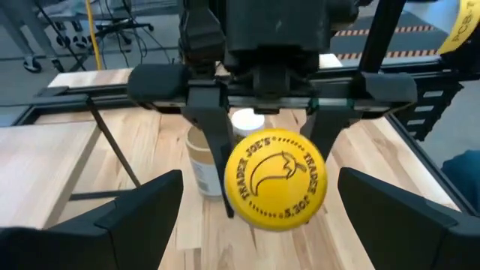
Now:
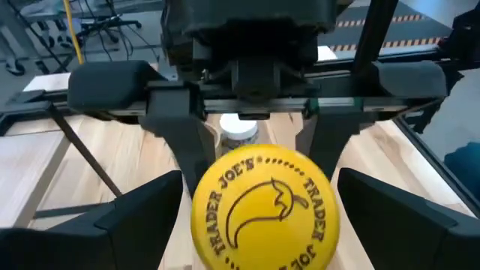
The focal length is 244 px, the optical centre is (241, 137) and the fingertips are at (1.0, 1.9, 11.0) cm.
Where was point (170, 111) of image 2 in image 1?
[204, 103]
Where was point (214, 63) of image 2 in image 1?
[239, 69]
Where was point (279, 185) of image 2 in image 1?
[286, 156]
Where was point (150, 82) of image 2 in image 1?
[190, 81]
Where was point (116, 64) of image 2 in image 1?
[165, 66]
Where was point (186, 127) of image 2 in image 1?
[216, 116]
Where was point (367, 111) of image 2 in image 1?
[356, 110]
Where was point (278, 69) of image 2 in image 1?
[289, 75]
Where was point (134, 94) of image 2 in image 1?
[178, 90]
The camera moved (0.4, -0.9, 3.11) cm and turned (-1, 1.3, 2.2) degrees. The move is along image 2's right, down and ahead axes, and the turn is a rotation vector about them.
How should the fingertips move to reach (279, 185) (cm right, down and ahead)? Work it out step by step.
Same point in image 1: (286, 156)
Lens distortion: small
Corrected for the turn = (286, 156) rotated by (1, -1.3, -2.2) degrees = (281, 150)
Shift in y = 150 − 185 = -35 px
Pixels from centre = 150 − 137 = 13 px
Depth = (focal length × move down − pixels from centre × move ahead) ÷ shift = (244 × (-0.9) − 13 × 3.11) ÷ (-35) = (-219.6 − 40.43) ÷ (-35) = -260.03 ÷ (-35) = 7.4 cm
Right of the camera = (x − centre x) × depth ÷ focal length = (279 − 241) × 7.4 ÷ 244 = 1.2 cm
Down from the camera = (y − centre y) × depth ÷ focal length = (185 − 137) × 7.4 ÷ 244 = 1.5 cm
From the fingertips = (right, down, depth) − fingertips = (1.2, 1.5, 7.4) − (1.0, 1.9, 11.0) = (0.2, -0.4, -3.6) cm
Is that point where the fingertips would close? maybe
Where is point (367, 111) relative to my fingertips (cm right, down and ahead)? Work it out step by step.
Same point in image 1: (356, 110)
Lens distortion: small
Corrected for the turn = (356, 110) rotated by (1, -1.3, -2.2) degrees = (348, 102)
Shift in x = 348 − 367 = -19 px
Pixels from centre = 348 − 241 = 107 px
Depth = (focal length × move right − pixels from centre × move ahead) ÷ shift = (244 × 0.4 − 107 × 3.11) ÷ (-19) = (97.6 − 332.77) ÷ (-19) = -235.17 ÷ (-19) = 12.4 cm
Right of the camera = (x − centre x) × depth ÷ focal length = (367 − 241) × 12.4 ÷ 244 = 6.4 cm
Down from the camera = (y − centre y) × depth ÷ focal length = (111 − 137) × 12.4 ÷ 244 = -1.3 cm
From the fingertips = (right, down, depth) − fingertips = (6.4, -1.3, 12.4) − (1.0, 1.9, 11.0) = (5.4, -3.2, 1.4) cm
Is that point where the fingertips would close? no
